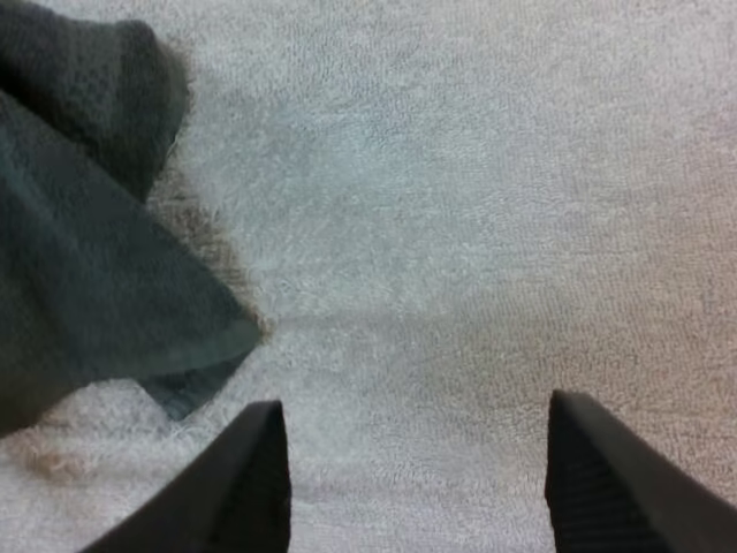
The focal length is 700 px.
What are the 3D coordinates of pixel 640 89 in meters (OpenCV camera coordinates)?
(0.115, -0.087, 0.309)

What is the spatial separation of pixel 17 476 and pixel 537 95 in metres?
0.288

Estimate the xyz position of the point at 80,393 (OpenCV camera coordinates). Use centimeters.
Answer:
(-13.4, 4.8, 31.9)

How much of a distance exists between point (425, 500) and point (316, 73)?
0.648ft

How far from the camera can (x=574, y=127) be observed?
310mm

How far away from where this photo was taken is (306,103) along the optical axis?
12.78 inches

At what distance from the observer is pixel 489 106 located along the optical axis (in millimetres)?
315

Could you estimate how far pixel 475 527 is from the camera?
0.294 metres

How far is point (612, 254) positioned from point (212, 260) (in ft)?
0.579

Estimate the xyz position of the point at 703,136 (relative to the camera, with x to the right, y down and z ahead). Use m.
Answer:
(0.140, -0.065, 0.304)

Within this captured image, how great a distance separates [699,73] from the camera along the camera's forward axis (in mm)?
307

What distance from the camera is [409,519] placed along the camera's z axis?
11.70 inches

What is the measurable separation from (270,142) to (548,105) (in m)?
0.127

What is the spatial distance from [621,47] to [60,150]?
249 mm

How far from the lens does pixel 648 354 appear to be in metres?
0.295

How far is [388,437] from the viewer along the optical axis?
30.2 centimetres

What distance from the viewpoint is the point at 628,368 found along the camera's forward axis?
29.5 centimetres

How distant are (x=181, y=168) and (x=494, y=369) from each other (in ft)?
0.556
